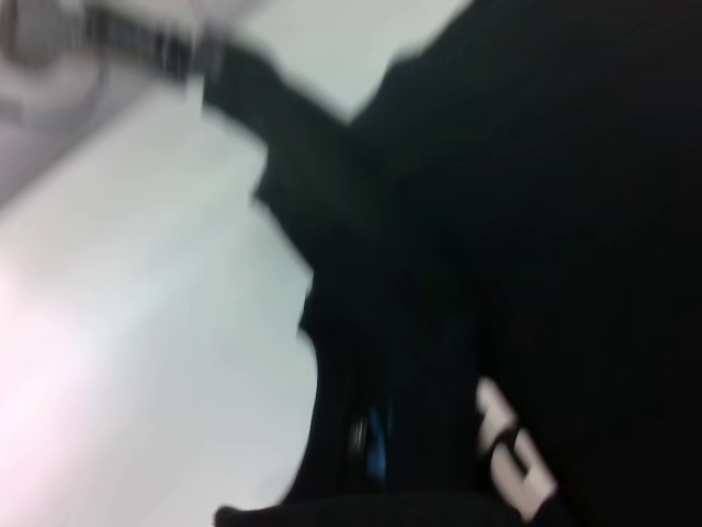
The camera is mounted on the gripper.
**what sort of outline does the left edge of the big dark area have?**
it's uneven and jagged, with little points and bumps along it.

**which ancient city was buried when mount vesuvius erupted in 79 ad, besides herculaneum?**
pompeii

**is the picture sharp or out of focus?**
it's clearly out of focus.

**Measured from the camera, is the point at (516, 450) farther than the point at (548, 219)? (yes/no)**
No

**Where along the depth axis is the spot at (417, 468), counting from the camera? (in millimetres) Number only.**
349

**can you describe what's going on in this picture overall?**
it's a very blurry shot with a big dark mass filling most of the right side and a pale, whitish area on the left. there's a greyish patch in the top left corner, plus a small pale object and a bit of blue near the bottom. it's too out of focus to say for sure what the dark thing is.

**Is the spot at (249, 37) farther from the camera than the spot at (316, 452), or is it the other way around?**
spot at (249, 37)

